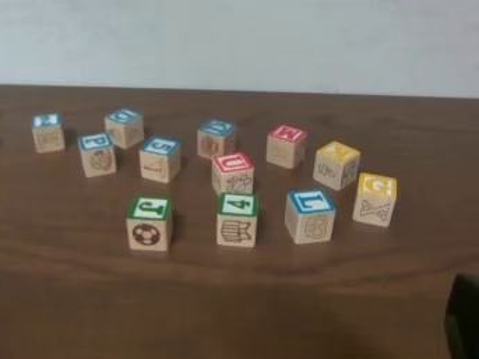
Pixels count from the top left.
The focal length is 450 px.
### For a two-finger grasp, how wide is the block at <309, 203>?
1.5 in

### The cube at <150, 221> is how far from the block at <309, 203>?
4.9 in

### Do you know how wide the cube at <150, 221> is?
1.3 in

